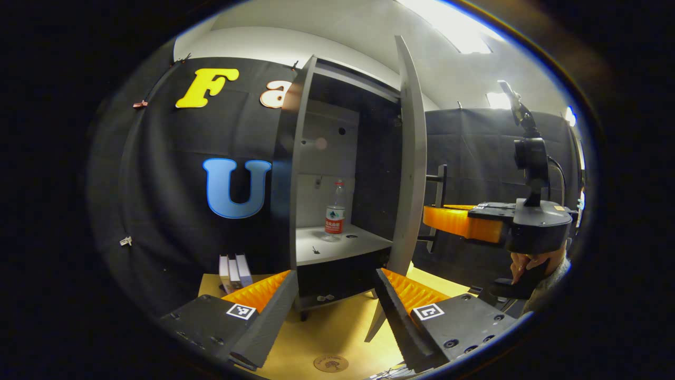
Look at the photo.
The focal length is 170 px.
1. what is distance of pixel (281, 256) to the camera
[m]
Roughly 0.443 metres
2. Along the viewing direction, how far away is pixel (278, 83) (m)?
Roughly 0.718 metres
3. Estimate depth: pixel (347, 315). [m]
Roughly 0.495 metres
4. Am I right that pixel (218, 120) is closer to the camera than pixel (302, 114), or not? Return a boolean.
False
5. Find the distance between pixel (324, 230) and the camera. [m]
Roughly 0.639 metres
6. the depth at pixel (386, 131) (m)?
Roughly 0.594 metres
